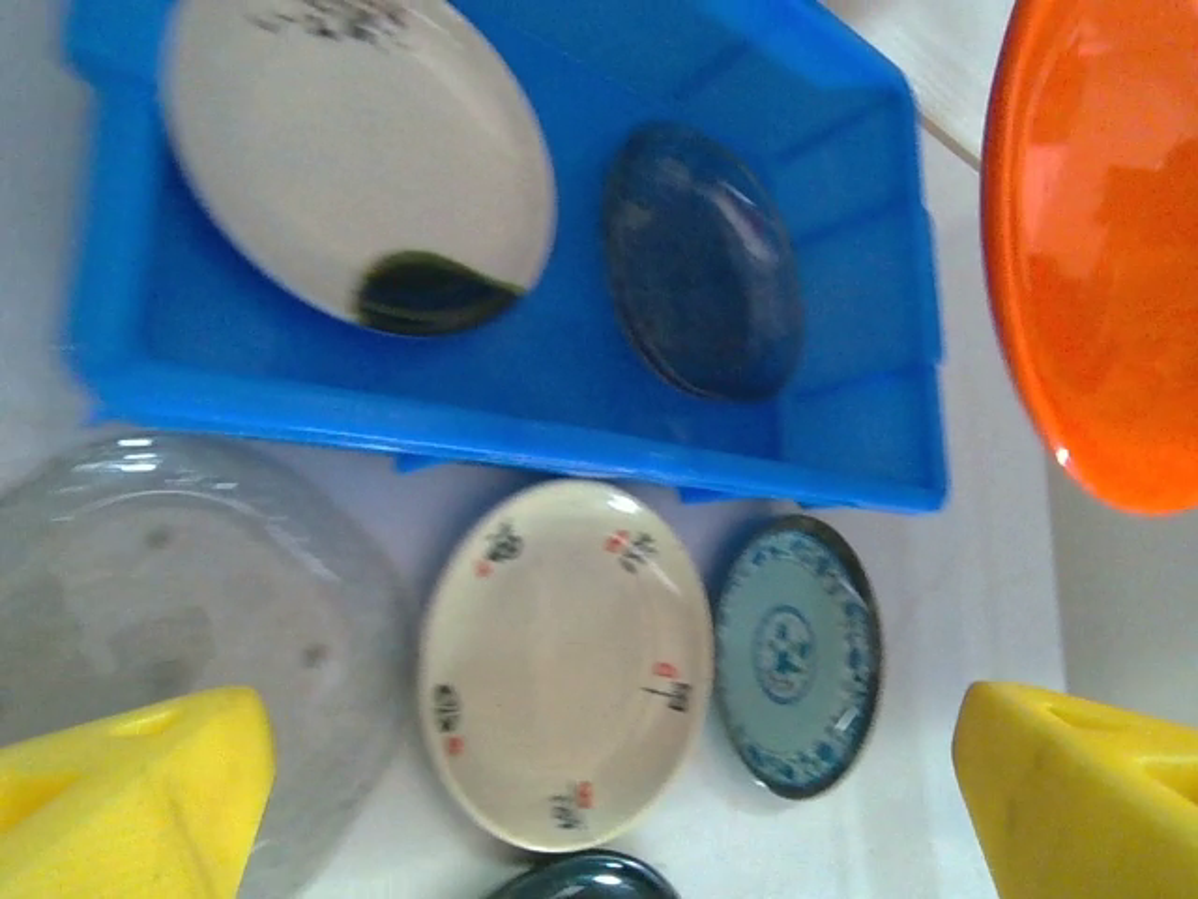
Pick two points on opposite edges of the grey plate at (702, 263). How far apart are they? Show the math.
True size ≈ 14.4 cm
Opposite edges: (686, 126), (716, 398)
Size in the image = √((716 - 686)² + (398 - 126)²) = 274 px
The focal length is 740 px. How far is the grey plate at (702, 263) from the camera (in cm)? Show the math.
Depth = focal length × true size / size in the image = 740 × 14.4 / 274 = 38.9 cm
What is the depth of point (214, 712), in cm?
8.3
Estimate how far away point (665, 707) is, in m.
0.346
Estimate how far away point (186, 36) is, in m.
0.235
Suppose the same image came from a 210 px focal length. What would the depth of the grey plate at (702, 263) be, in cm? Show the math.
Depth = focal length × true size / size in the image = 210 × 14.4 / 274 = 11.0 cm
